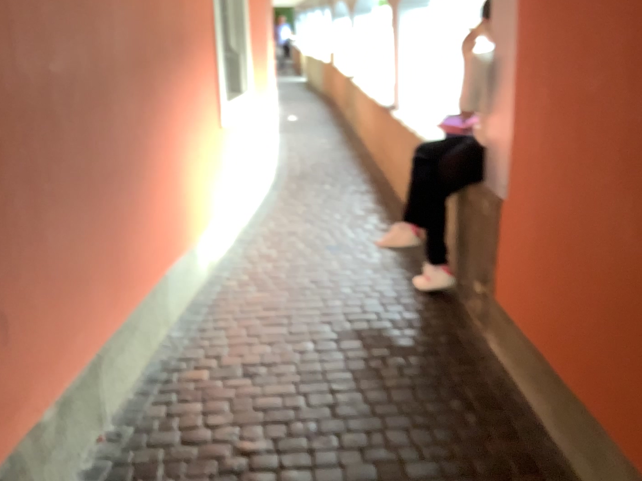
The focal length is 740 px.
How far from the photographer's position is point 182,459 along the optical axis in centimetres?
241

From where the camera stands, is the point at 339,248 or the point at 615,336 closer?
the point at 615,336

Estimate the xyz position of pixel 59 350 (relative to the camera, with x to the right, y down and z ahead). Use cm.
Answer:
(-76, 32, 216)

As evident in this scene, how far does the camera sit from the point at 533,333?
2.76 meters

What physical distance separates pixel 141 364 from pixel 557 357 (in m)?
1.53

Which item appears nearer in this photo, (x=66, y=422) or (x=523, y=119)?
(x=66, y=422)

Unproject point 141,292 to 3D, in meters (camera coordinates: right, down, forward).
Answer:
(-0.70, 0.20, 2.90)

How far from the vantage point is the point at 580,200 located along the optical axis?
2243 millimetres

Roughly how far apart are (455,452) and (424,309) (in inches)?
49.3

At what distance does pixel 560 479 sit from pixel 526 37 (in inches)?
62.2

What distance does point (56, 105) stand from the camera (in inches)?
83.2

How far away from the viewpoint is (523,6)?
9.11 ft

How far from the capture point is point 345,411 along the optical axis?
2670 millimetres

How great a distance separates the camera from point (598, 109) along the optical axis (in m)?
2.10

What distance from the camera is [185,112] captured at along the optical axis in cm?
348

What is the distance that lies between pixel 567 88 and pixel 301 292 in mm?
1943

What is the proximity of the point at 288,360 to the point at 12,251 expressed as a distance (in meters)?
1.45

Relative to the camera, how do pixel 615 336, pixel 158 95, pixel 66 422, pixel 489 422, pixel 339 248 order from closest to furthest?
pixel 615 336
pixel 66 422
pixel 489 422
pixel 158 95
pixel 339 248

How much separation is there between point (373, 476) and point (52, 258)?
1.16m

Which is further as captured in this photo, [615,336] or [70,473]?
[70,473]

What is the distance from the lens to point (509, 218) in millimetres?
2996

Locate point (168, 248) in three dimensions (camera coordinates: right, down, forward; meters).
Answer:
(-0.67, 0.03, 3.25)

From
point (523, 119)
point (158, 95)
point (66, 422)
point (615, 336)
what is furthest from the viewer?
point (158, 95)
